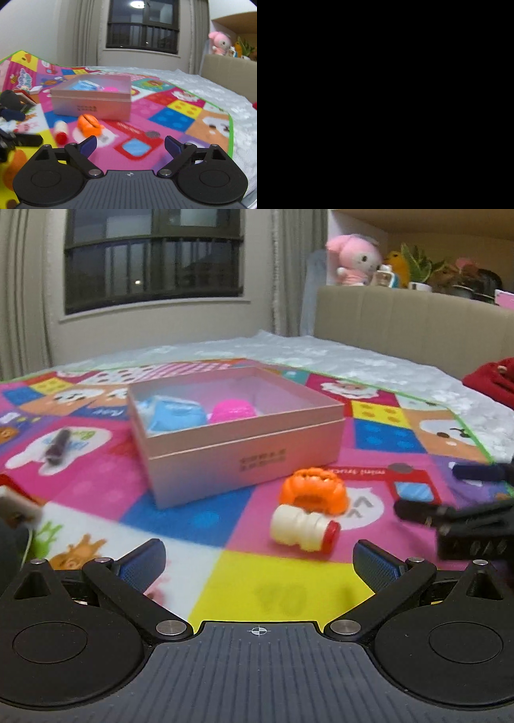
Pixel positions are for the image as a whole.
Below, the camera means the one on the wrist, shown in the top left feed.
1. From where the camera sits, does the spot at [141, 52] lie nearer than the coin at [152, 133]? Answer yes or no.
No
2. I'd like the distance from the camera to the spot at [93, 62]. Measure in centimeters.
197.4 centimeters
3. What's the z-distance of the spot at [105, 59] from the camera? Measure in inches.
81.2 inches
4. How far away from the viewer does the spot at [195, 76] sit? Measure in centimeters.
119.6 centimeters
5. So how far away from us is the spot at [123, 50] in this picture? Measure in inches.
79.2 inches
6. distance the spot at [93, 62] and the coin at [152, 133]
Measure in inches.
81.8 inches
